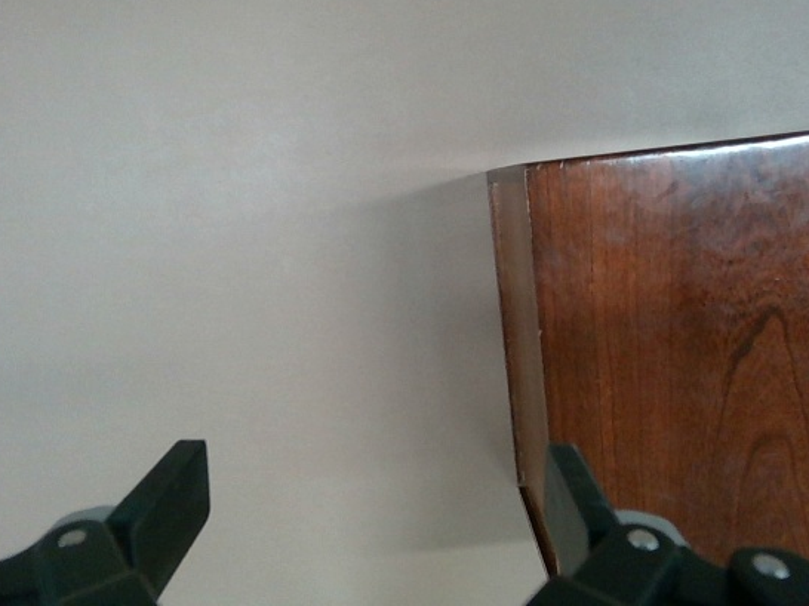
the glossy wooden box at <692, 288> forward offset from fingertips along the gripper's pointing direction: 223 millimeters
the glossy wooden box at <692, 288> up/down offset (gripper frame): 22 millimeters up
